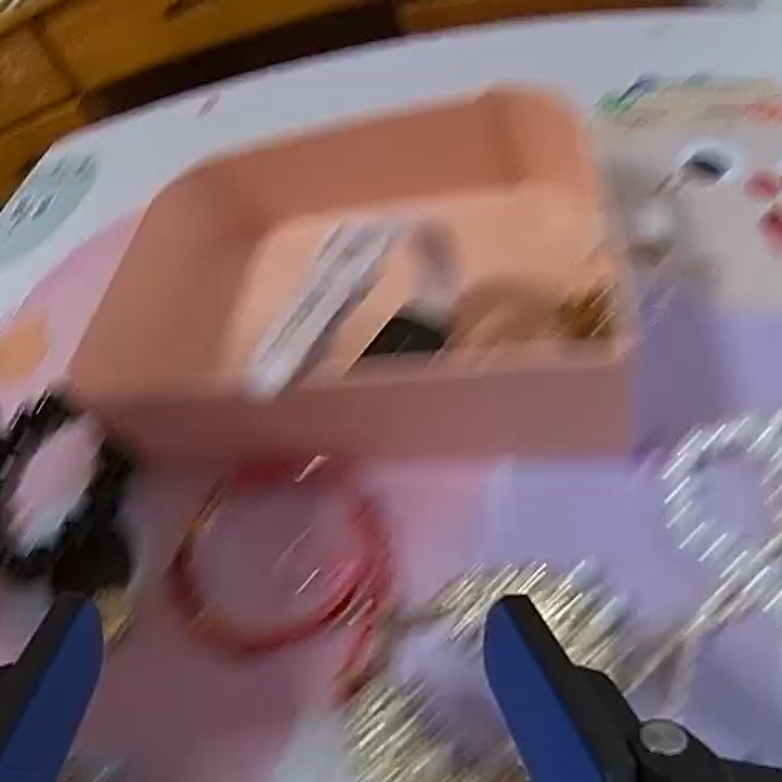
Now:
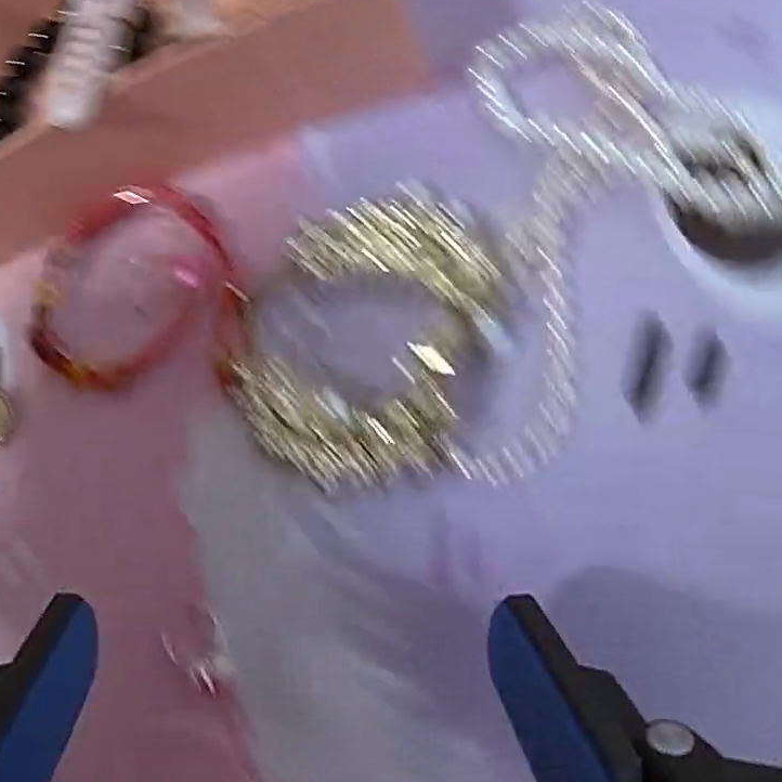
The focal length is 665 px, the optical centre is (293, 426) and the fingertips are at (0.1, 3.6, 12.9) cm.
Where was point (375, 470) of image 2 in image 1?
out of view
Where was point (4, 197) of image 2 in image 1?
[186, 429]
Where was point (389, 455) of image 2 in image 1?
out of view
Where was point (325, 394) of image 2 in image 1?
[426, 741]
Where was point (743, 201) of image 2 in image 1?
out of view
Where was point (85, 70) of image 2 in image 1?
[301, 331]
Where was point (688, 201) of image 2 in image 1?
out of view
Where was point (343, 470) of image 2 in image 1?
out of view
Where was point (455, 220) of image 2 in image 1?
[601, 607]
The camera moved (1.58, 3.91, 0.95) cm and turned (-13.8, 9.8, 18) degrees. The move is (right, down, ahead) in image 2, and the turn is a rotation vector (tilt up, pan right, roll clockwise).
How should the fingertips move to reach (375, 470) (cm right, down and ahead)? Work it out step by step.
Same point in image 1: out of view, so can't triangulate
Depth by eye ≈ 14.6 cm
Right of the camera = (x − centre x) × depth / focal length = (375 − 293) × 14.6 / 665 = 1.8 cm
Down from the camera = (y − centre y) × depth / focal length = (470 − 426) × 14.6 / 665 = 1.0 cm
Offset = (right, down, depth) − fingertips = (1.8, 1.0, 14.6) − (0.1, 3.6, 12.9) = (1.7, -2.6, 1.7) cm
If I closed now, would that point be between the fingertips? no
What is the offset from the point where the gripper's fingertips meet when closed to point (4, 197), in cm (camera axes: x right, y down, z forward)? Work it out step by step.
Same point in image 1: (186, 429)
Lens distortion: too large to triangulate
Depth by eye ≈ 18.3 cm
Right of the camera ≈ -8.9 cm
Down from the camera ≈ -7.1 cm
Offset = (right, down, depth) − fingertips = (-8.9, -7.1, 18.3) − (0.1, 3.6, 12.9) = (-9.0, -10.7, 5.4) cm
If I closed now, would that point be between the fingertips? no
